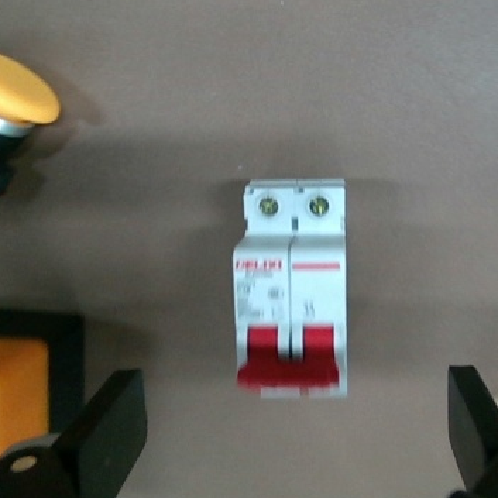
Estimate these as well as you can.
The left-right offset of the circuit breaker at (289, 263) with respect to the end effector is 0.2 cm left.
The forward offset of the circuit breaker at (289, 263) from the gripper's fingertips along the tool axis is 1.2 cm.
